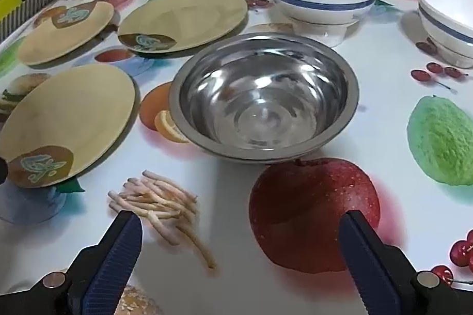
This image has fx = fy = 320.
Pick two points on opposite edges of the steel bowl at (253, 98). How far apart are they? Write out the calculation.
Actual span ≈ 12.7 cm
Edge pixels: (169, 93), (357, 102)
Span in the image = √((357 - 169)² + (102 - 93)²) = 188 px
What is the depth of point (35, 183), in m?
0.207
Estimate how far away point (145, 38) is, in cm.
32.7
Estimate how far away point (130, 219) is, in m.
0.101
